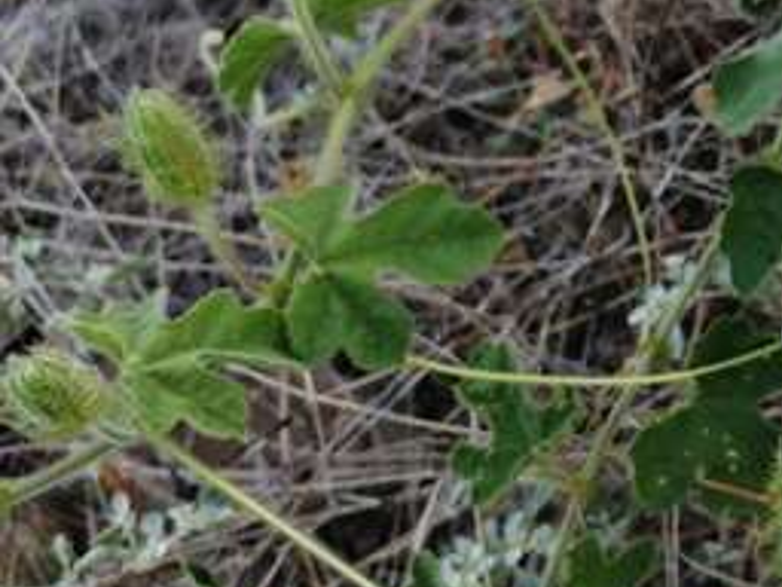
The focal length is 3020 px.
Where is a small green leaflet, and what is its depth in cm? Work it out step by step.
Position in the image: (368, 255)
Edges: (288, 310), (487, 212)
Span in the image = sqrt((487 - 288)**2 + (310 - 212)**2) = 222 px
True span ~ 2.9 cm
Depth = focal length * true span / span in the image = 3020 * 2.9 / 222 = 39.5 cm
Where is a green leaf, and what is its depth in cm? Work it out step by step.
Position in the image: (184, 359)
Edges: (77, 334), (291, 362)
Span in the image = sqrt((291 - 77)**2 + (362 - 334)**2) = 216 px
True span ~ 2.8 cm
Depth = focal length * true span / span in the image = 3020 * 2.8 / 216 = 39.1 cm
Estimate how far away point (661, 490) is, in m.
0.415
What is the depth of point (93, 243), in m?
0.530
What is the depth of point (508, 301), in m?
0.499
